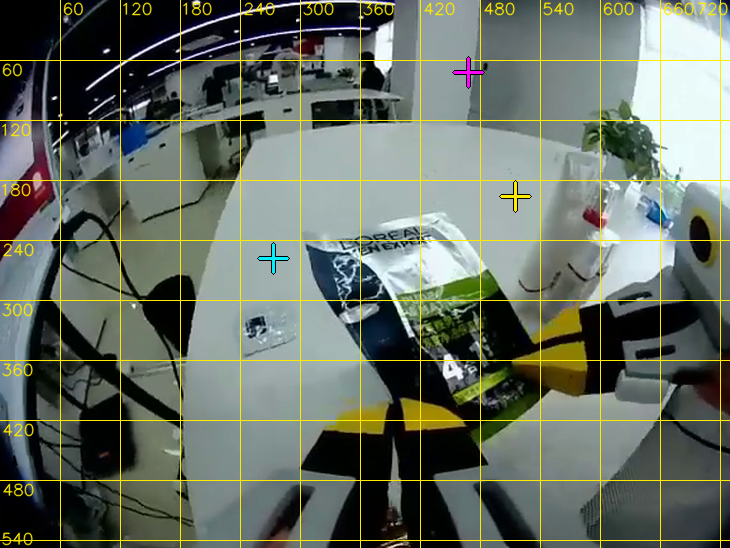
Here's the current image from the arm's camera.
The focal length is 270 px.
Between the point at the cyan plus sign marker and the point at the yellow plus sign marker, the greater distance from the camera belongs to the point at the yellow plus sign marker.
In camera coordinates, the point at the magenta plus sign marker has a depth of 2030 mm.
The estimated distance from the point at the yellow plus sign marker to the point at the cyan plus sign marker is 485 mm.
